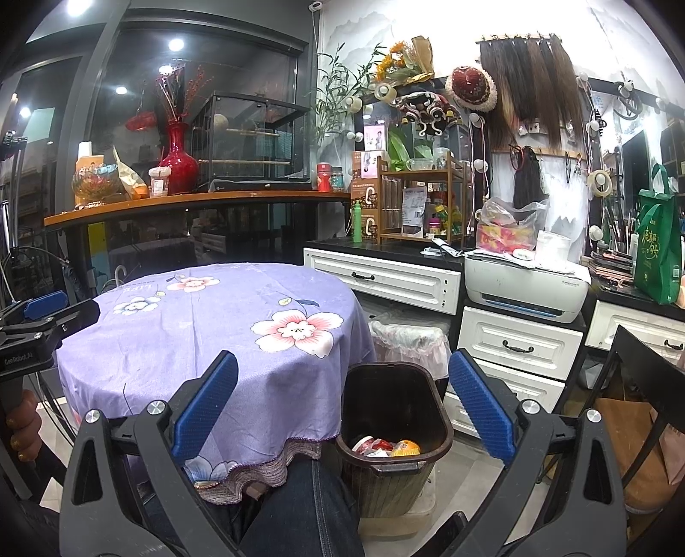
Find the distance between the dark brown bin seen at (398, 433) and the camera. I need it in cm. Digits only. 62.7
What is the depth separation between pixel (174, 128) and pixel (339, 194), the farther of the two? I need it in cm. Digits only. 46.6
Find the depth of pixel (504, 192). I need it in cm. Digits only. 95.1
